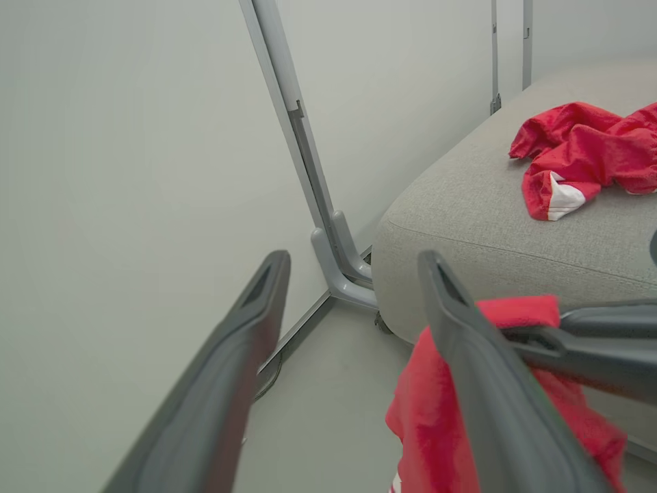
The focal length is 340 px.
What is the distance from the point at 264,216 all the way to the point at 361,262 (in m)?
0.318

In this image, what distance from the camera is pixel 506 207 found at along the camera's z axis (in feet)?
1.344

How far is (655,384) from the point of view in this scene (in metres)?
0.076

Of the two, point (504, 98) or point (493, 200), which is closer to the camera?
point (493, 200)

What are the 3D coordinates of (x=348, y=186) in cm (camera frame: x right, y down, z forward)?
(4.9, -14.5, 80.4)

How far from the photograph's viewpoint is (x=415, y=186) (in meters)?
0.561

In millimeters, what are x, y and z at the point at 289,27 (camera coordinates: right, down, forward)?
(-71, -398, 600)

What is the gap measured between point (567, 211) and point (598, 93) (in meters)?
0.475

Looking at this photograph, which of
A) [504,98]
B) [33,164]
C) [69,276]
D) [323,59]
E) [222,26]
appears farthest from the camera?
[504,98]

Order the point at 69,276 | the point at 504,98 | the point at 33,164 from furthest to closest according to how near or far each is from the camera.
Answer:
the point at 504,98 → the point at 69,276 → the point at 33,164

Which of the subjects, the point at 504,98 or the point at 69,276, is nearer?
the point at 69,276

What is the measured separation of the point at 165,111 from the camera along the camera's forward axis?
1.593 feet

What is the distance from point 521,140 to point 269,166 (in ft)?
1.391

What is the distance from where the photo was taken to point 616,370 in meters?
0.081

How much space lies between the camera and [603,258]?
0.313 metres

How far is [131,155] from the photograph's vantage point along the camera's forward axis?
46.7cm

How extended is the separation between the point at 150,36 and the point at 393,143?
60.9cm

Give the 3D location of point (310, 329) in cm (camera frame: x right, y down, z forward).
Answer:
(-4.3, 20.5, 84.3)

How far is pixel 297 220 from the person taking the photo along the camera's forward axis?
2.305ft

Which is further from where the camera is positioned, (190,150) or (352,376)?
(352,376)

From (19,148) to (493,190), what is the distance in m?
0.573

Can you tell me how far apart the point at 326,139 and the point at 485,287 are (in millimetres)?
474

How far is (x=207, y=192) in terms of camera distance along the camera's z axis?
55.3cm
